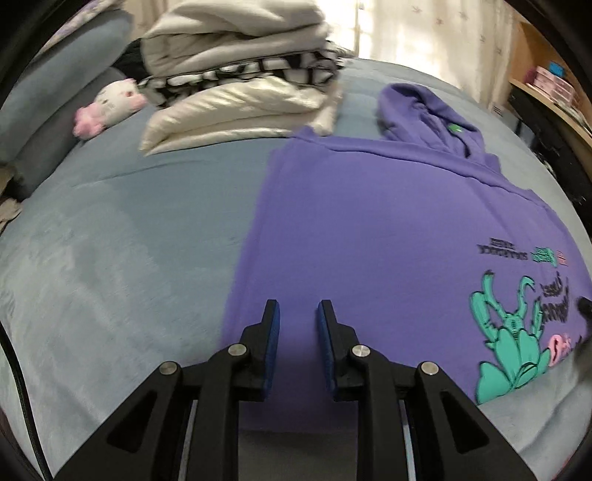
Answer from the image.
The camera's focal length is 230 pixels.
(1) From the viewpoint of this shot, is point (267, 272) under 290 mm away? Return a boolean.
Solution: true
(2) Between point (125, 286) and the purple hoodie near (370, 229), what's the distance? (in millimeters)
Solution: 194 mm
(3) Work out how far the bed near (110, 241) is from point (429, 269). (in millimeters)
Solution: 277 mm
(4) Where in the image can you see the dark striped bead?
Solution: I don't see any dark striped bead in this image.
